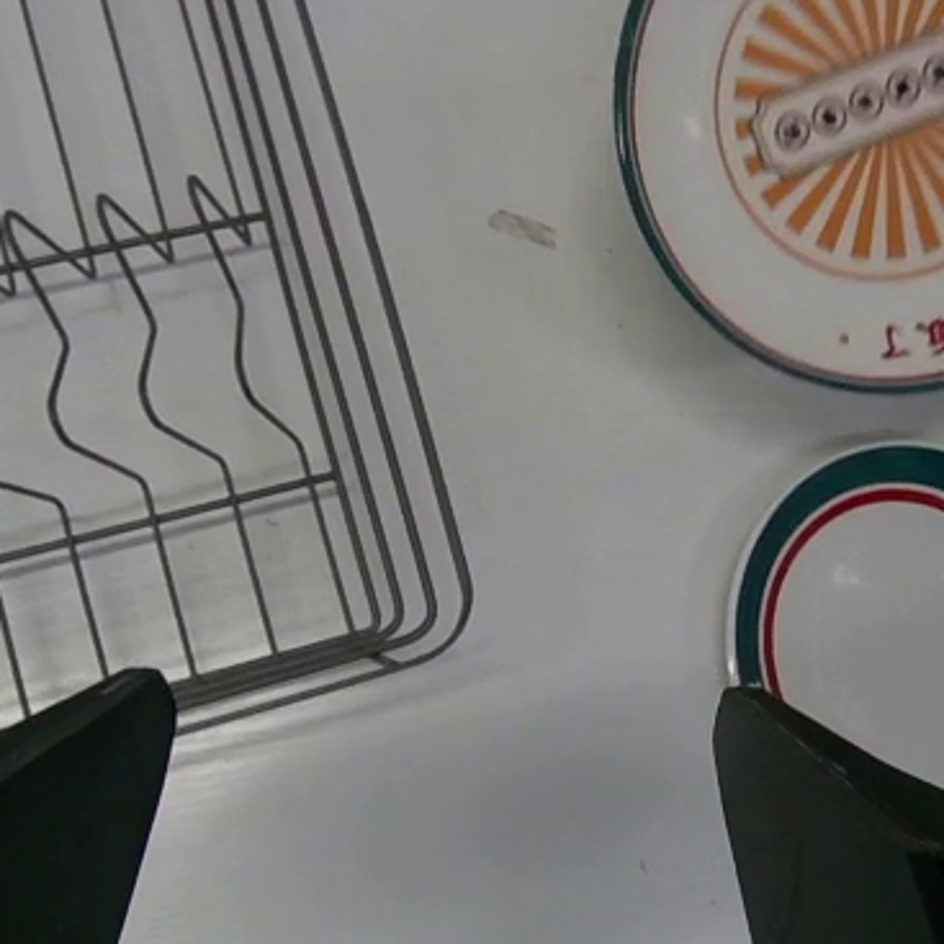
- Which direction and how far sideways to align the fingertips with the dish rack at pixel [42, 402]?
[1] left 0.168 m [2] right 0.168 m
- [1] left 0.168 m
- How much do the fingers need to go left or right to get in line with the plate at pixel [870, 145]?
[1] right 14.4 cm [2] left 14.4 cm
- [1] right 14.4 cm
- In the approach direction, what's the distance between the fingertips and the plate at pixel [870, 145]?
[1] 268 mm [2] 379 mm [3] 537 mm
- [1] 268 mm
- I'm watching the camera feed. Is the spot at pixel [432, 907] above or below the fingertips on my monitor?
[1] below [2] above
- [1] below
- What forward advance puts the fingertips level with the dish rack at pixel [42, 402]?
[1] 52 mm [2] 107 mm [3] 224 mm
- [3] 224 mm
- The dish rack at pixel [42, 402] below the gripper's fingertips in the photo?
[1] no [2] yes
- [1] no
